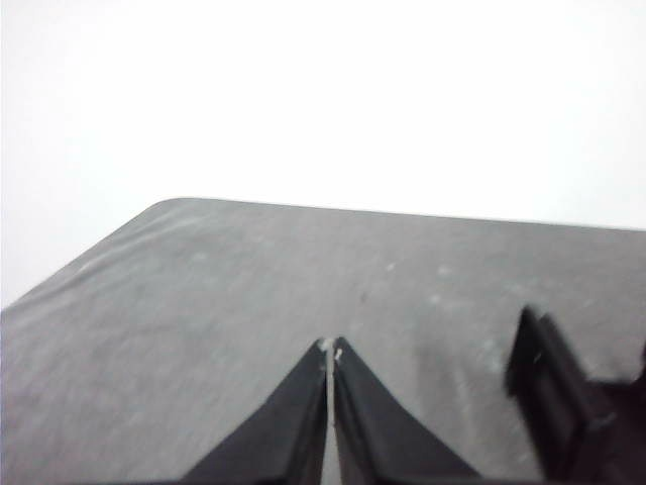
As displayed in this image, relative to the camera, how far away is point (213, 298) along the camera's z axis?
1.587ft

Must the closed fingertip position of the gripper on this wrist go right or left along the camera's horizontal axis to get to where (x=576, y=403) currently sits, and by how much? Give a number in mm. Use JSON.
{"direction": "right", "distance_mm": 132}

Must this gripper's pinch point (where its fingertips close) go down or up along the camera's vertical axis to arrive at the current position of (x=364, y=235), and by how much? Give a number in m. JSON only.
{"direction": "up", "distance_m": 0.040}

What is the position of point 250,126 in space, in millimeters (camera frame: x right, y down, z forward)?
(-124, -180, 712)

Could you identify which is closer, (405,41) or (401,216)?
(405,41)

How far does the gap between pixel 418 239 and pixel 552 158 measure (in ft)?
0.802

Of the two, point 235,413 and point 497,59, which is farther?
point 497,59

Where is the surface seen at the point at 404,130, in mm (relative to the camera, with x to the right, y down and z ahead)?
(111, -170, 694)

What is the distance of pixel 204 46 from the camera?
675mm

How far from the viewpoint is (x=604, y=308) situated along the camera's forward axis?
495 mm

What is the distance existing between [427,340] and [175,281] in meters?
0.283

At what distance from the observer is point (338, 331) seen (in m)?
0.437

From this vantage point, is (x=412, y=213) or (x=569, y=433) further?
(x=412, y=213)

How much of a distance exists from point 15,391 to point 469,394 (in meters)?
0.352

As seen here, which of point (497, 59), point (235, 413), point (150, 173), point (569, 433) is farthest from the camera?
point (150, 173)

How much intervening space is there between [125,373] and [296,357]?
5.47 inches

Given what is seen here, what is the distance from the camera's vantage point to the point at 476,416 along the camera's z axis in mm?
343

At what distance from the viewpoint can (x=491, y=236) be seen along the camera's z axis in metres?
0.671

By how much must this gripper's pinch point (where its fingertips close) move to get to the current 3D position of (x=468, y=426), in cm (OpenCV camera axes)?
(9.9, 10.4, 21.1)

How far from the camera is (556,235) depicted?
68.3cm

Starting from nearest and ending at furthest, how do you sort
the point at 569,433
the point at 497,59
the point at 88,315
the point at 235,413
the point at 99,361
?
1. the point at 569,433
2. the point at 235,413
3. the point at 99,361
4. the point at 88,315
5. the point at 497,59

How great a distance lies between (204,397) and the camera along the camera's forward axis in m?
0.352

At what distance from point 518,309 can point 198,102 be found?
1.769 feet

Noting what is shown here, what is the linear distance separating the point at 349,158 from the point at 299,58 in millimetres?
163

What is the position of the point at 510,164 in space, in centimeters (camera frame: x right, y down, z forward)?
(27.3, -12.0, 69.9)

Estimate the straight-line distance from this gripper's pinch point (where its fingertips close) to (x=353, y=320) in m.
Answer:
0.336

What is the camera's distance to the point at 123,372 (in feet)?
1.233
